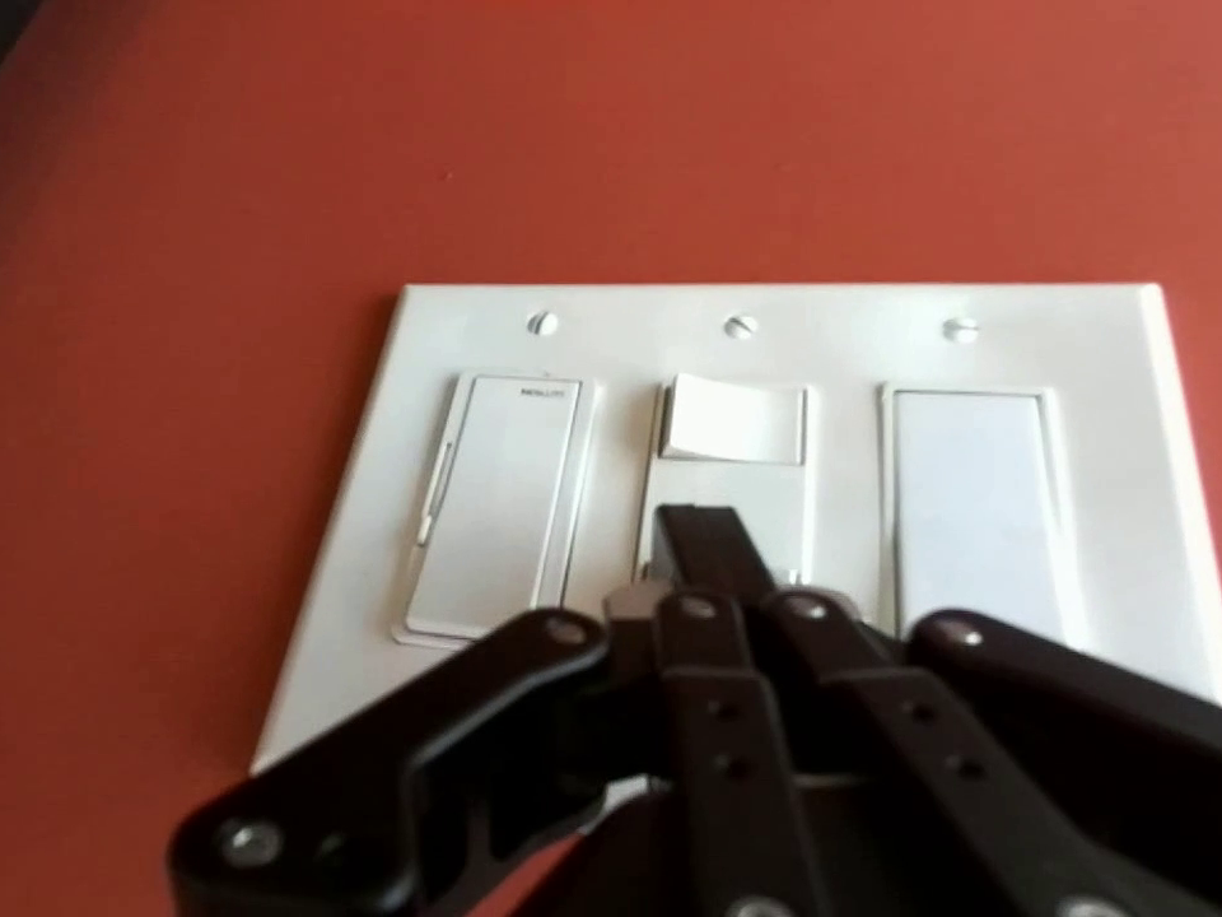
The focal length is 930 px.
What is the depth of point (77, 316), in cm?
24.8
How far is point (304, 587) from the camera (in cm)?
19.8
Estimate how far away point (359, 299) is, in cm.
23.2
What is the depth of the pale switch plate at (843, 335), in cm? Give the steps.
True size: about 16.3 cm
Edges: (327, 529), (1199, 473)
Apparent size = sqrt((1199 - 327)^2 + (529 - 473)^2) = 874 px
Distance = focal length * true size / apparent size = 930 * 16.3 / 874 = 17.3 cm
